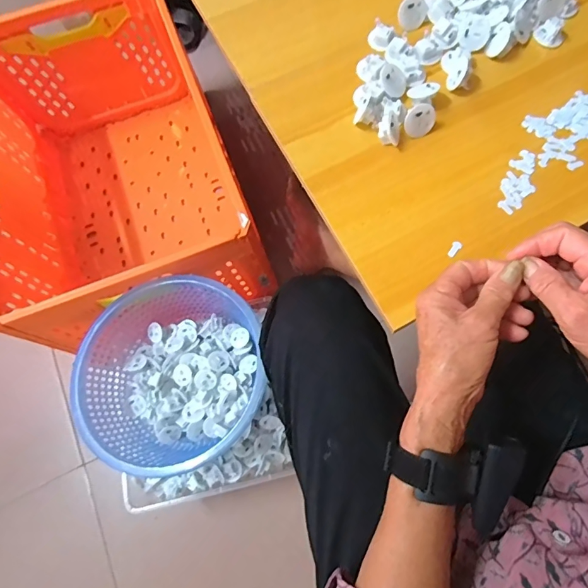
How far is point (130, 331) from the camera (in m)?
0.581
